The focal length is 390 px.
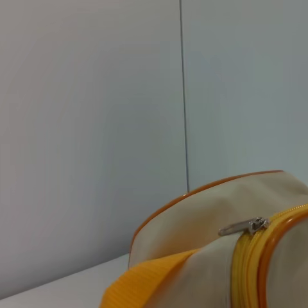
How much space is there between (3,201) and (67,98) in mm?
129

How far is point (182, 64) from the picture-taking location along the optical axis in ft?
1.75

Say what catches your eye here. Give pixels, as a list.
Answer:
- handle (147, 282)

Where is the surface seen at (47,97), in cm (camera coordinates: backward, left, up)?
(-42.1, 11.4, 6.1)

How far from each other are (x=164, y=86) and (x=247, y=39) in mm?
166

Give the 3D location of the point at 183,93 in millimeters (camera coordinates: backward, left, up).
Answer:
(-538, -40, 84)

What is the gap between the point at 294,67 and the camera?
0.69 meters

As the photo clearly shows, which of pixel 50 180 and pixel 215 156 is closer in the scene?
pixel 50 180

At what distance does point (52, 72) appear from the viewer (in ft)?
1.38

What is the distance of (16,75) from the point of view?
0.40 m

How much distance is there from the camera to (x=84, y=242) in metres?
0.47

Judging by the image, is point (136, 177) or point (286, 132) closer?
point (136, 177)

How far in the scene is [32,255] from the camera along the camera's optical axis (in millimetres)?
432

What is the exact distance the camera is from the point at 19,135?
407 mm

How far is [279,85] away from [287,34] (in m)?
0.09

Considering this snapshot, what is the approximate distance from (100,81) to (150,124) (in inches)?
3.52

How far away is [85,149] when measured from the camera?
0.46m

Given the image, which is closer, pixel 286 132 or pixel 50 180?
pixel 50 180
